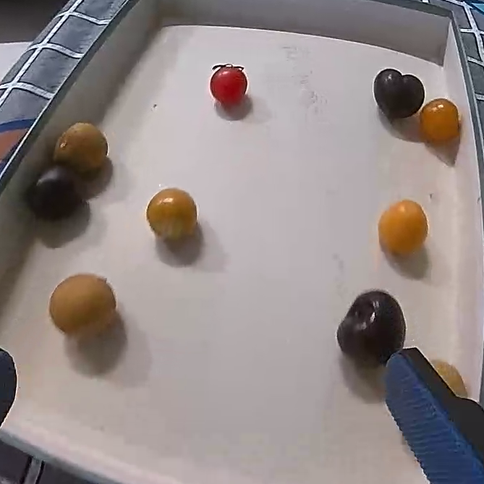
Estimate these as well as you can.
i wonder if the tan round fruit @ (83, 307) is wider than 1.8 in No.
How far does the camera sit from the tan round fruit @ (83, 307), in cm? About 16.2 cm.
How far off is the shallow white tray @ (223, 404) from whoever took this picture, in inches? About 6.2 in.
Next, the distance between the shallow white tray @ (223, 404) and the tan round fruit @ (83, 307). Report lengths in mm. About 64 mm.
